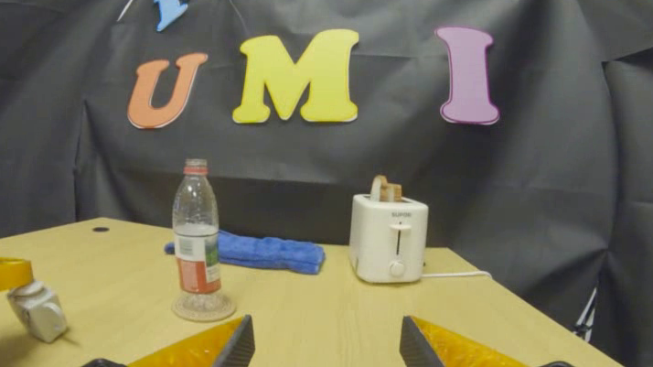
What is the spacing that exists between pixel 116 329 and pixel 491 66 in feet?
3.140

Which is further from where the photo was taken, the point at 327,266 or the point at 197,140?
the point at 197,140

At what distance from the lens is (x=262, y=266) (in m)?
0.567

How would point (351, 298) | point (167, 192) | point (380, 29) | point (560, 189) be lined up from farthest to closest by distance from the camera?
1. point (167, 192)
2. point (380, 29)
3. point (560, 189)
4. point (351, 298)

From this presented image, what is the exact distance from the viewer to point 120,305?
0.311 m

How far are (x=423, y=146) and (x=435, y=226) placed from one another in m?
0.228

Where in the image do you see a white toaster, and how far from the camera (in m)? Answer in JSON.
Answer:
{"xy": [388, 239], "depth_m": 0.487}

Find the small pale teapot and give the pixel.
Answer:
[38, 311]

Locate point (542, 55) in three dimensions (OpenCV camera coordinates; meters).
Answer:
(0.598, -0.413, 0.577)

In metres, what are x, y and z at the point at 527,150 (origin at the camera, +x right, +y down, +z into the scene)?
(0.499, -0.098, 0.606)

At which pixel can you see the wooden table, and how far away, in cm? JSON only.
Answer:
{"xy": [330, 350], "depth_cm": 28.7}

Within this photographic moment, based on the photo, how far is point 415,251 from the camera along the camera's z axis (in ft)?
1.591

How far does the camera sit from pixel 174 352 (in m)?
0.093

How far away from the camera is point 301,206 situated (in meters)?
0.745

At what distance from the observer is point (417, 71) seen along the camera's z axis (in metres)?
0.673

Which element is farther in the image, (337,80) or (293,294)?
(337,80)

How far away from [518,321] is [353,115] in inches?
24.19

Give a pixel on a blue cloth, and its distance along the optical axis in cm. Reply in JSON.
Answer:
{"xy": [265, 254], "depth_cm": 57.6}

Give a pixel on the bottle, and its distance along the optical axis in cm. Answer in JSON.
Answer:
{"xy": [196, 240], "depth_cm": 32.8}

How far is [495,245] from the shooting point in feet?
2.108

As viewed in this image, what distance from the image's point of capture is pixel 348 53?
72.1 cm

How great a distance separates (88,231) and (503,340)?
103.7cm
